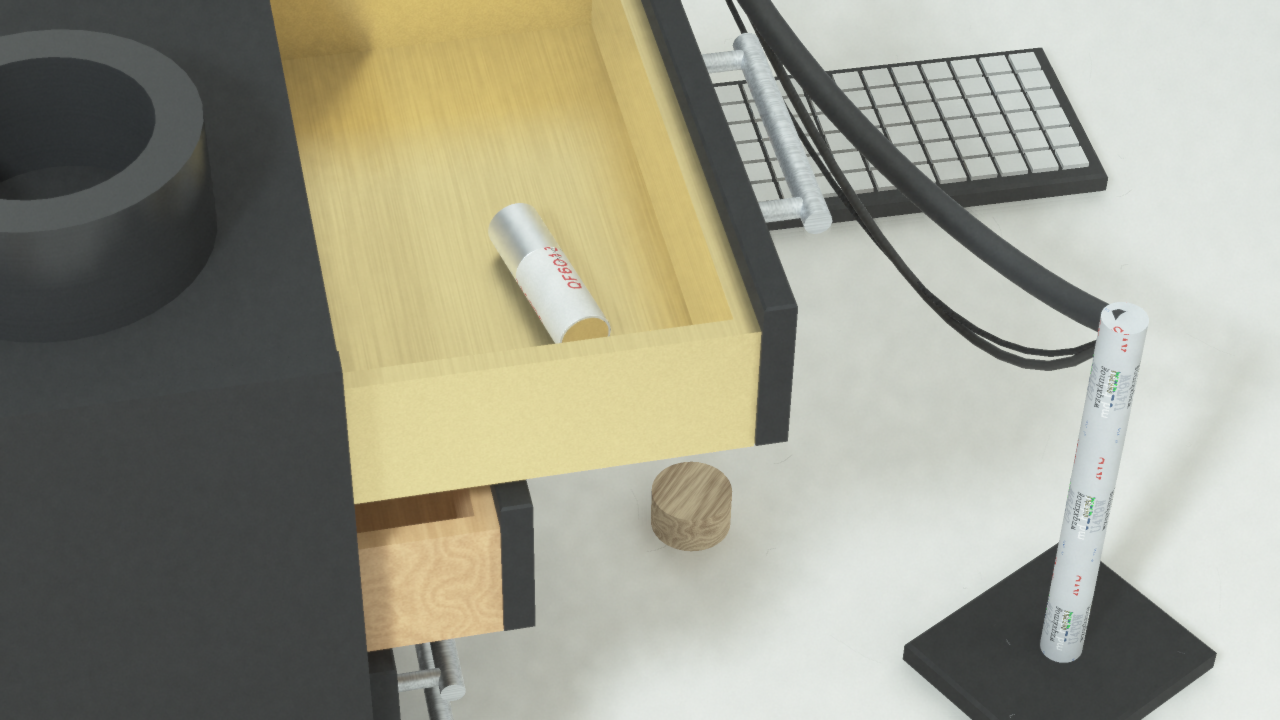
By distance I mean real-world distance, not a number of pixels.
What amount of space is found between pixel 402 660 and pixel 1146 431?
16.81 inches

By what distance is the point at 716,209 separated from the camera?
3.130 ft

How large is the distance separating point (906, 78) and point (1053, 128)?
0.097m

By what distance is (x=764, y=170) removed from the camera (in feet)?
5.097

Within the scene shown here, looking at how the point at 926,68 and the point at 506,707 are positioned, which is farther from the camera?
the point at 926,68

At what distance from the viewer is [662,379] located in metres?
0.913

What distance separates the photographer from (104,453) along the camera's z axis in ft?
2.813

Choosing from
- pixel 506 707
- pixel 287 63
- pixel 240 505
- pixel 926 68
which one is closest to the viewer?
pixel 240 505

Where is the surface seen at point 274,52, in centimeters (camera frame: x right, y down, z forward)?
(-13.7, -11.5, 97.9)

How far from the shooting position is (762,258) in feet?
3.007

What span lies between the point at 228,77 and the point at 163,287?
125 mm

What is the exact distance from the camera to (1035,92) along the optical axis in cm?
161.2

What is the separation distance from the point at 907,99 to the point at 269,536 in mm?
794

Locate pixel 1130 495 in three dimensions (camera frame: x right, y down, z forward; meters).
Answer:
(0.260, 0.072, 1.389)

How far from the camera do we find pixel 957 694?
127.6 centimetres

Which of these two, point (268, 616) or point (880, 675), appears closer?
point (268, 616)

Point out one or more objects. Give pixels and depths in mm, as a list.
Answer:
- cylinder (691, 506): 1346 mm

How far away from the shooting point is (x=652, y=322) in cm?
98.8
